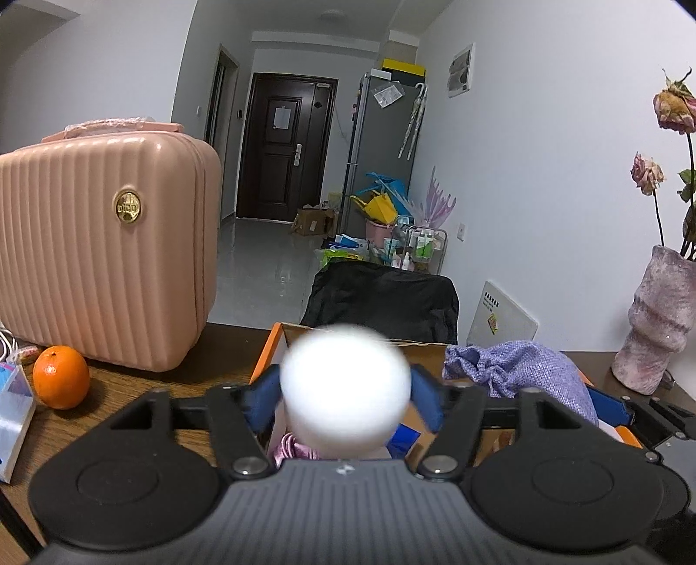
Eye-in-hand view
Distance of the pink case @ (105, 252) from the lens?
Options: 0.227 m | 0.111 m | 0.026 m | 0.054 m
0.227 m

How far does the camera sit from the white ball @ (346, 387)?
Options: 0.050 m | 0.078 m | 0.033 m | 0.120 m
0.120 m

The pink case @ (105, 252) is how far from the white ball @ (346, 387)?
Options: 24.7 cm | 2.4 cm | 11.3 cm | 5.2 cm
24.7 cm

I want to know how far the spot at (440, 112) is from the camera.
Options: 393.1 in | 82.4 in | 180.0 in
82.4 in

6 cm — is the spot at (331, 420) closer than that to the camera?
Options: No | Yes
No

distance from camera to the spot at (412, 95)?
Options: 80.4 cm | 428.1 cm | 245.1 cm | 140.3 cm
245.1 cm

